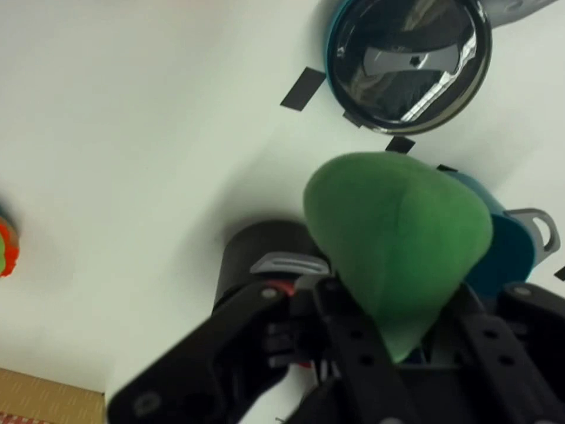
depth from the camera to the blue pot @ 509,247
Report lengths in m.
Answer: 0.368 meters
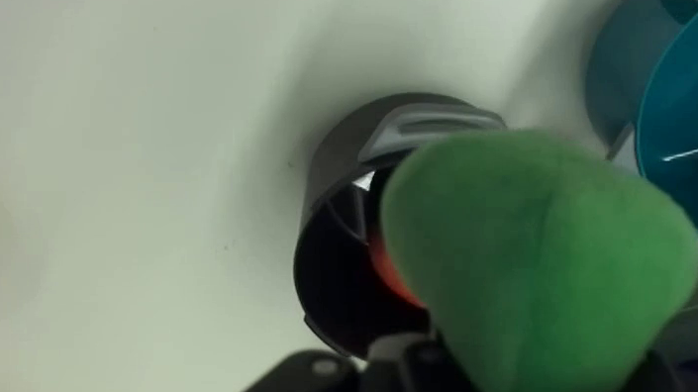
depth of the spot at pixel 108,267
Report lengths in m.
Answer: 0.403 meters
